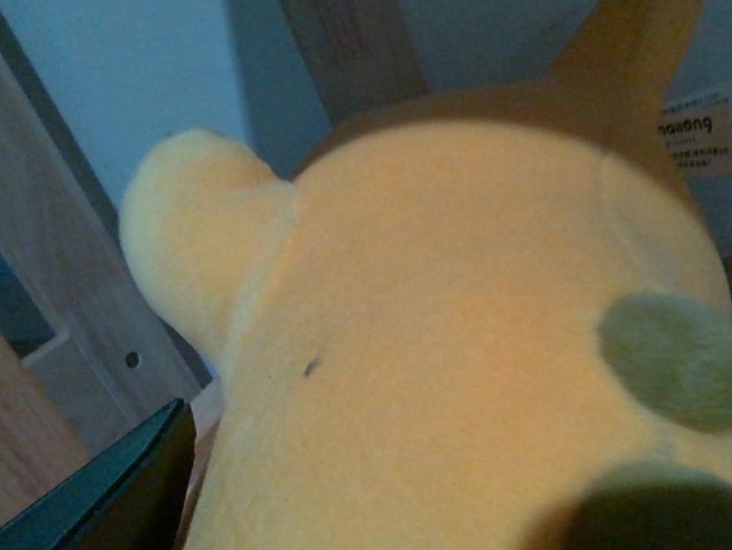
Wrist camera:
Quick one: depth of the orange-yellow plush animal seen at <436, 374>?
About 67 millimeters
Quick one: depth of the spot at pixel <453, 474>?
About 61 millimeters
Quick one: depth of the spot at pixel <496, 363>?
About 66 millimeters
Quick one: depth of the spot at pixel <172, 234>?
About 121 millimeters
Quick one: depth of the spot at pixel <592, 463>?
About 59 millimeters
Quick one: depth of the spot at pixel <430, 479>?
About 61 millimeters
